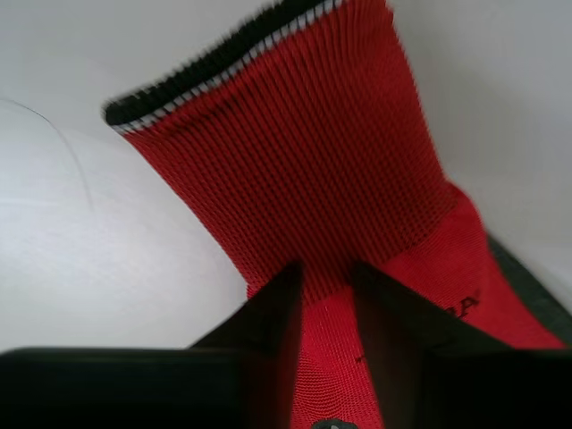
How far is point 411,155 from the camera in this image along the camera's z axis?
0.366ft

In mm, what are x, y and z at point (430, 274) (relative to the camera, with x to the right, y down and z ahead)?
(45, 20, 116)

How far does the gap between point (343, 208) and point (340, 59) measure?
0.043 meters

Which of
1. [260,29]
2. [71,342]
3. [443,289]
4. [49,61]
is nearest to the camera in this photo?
[260,29]

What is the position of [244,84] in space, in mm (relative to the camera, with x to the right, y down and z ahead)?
(-13, -35, 92)

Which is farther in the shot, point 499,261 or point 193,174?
point 499,261

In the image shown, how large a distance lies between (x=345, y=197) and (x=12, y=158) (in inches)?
6.40

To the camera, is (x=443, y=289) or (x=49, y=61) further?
(x=49, y=61)

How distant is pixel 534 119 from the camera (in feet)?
0.461

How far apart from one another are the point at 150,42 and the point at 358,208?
0.368ft

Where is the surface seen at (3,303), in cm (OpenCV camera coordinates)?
(-16.2, 4.9, 19.1)

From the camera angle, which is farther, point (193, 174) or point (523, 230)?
point (523, 230)

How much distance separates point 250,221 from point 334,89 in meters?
0.046

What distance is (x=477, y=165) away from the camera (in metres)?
0.148

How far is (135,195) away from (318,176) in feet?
0.336

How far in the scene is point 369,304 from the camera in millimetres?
86

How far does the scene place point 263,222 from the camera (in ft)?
0.355

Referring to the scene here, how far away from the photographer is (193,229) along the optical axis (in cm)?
16.8

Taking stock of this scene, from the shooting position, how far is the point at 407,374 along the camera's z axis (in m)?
0.066

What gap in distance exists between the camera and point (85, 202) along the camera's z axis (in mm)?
169

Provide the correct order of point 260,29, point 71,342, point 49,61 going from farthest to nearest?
1. point 71,342
2. point 49,61
3. point 260,29

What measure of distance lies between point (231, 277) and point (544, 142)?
0.151 m

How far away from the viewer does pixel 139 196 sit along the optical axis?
165 millimetres
